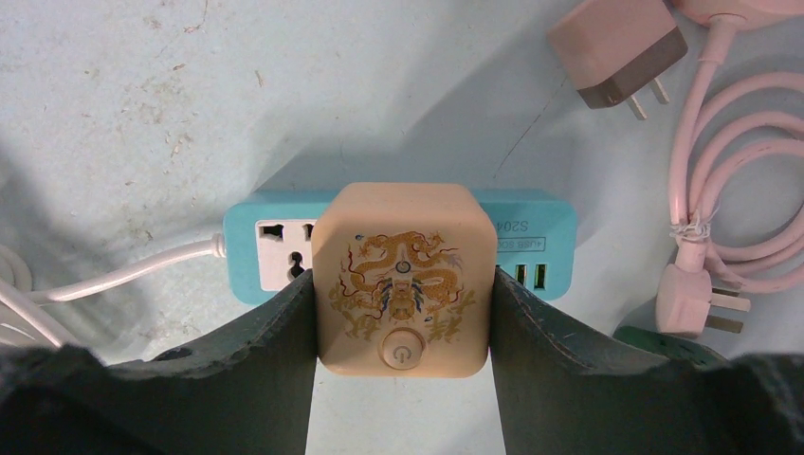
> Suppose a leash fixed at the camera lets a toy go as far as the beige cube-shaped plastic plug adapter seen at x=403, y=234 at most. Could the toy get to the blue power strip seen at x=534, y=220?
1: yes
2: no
2
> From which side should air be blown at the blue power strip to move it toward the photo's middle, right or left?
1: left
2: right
2
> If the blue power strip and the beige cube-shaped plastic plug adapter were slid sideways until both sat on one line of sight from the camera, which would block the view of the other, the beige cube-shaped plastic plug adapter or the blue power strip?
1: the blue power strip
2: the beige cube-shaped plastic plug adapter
2
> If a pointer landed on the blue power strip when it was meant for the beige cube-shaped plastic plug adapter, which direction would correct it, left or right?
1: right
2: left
2
